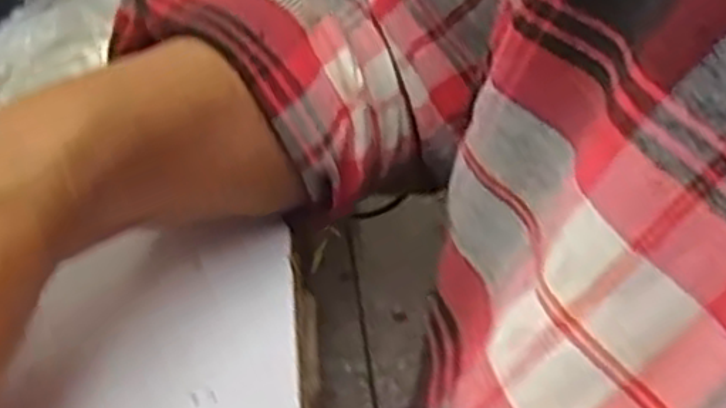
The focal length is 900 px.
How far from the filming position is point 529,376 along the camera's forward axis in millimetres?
220

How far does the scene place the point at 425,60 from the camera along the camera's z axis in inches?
13.38

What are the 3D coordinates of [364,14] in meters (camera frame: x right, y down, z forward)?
(0.000, -0.070, 0.334)

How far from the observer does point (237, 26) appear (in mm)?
289

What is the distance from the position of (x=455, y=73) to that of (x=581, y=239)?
0.448 feet

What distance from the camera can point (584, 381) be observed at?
21.5 cm

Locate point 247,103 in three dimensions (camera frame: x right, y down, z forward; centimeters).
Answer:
(-3.6, -3.2, 28.0)

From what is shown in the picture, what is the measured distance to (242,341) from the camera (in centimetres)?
28.8

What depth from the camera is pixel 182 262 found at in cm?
31.2

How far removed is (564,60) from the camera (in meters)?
0.238

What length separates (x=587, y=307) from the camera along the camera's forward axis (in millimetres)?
215

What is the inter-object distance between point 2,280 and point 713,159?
15.2cm

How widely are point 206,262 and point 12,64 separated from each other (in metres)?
0.143

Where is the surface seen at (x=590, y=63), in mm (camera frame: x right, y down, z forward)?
(55, -36, 234)

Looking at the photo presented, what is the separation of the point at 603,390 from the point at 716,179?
5.1 centimetres

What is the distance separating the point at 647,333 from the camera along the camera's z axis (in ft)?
0.689
